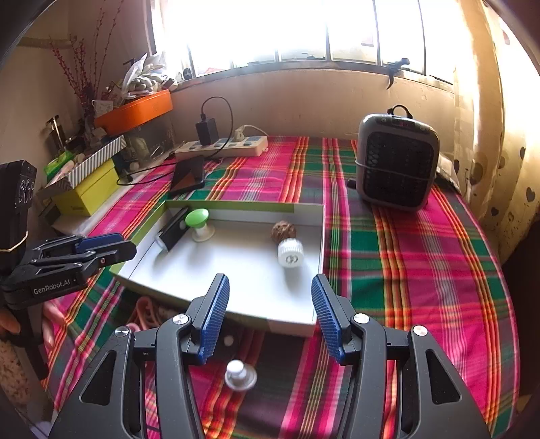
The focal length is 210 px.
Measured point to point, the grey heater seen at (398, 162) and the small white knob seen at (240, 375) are 0.289 m apart.
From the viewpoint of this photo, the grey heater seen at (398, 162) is 0.223 m away.
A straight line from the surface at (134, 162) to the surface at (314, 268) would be 0.632 m long.
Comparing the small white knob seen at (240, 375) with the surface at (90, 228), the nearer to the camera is the small white knob seen at (240, 375).
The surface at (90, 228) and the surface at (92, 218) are 0.048 m apart.
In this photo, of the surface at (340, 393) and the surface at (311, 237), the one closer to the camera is the surface at (340, 393).
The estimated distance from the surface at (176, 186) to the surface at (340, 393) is 0.419 m.
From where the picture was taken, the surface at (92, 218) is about 0.377 m away.
